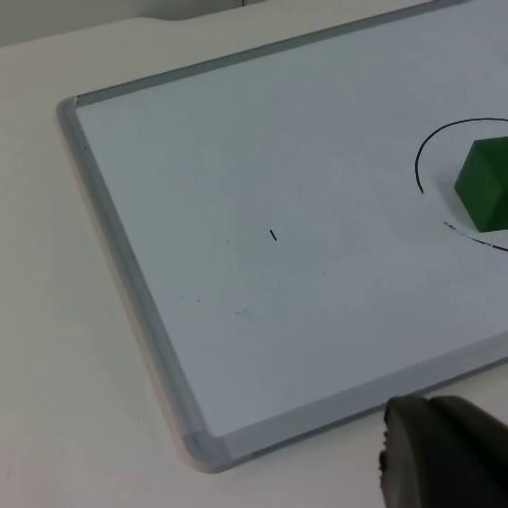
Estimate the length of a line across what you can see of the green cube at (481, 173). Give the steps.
Actual span: about 6.8 cm
Edge pixels: (481, 140), (481, 231)
Span in pixels = 231 - 140 = 91 px
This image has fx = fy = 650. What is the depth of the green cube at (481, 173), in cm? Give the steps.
Depth = focal length * actual span / span in pixels = 650 * 6.8 / 91 = 48.6 cm
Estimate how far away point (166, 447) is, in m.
0.406
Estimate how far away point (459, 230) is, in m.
0.500
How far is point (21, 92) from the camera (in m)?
0.657
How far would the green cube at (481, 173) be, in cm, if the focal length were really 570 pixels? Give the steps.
Depth = focal length * actual span / span in pixels = 570 * 6.8 / 91 = 42.6 cm
